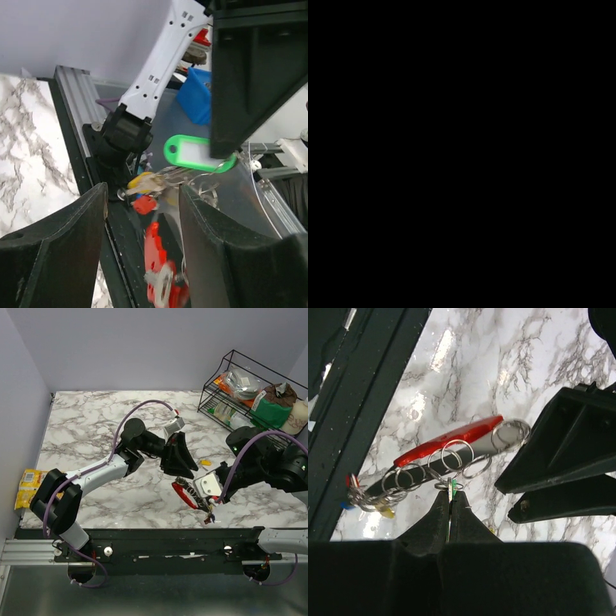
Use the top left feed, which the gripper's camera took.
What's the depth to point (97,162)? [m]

0.514

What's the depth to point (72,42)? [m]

0.621

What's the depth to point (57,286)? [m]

0.071

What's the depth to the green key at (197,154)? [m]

0.172

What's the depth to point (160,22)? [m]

0.671

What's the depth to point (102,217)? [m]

0.130

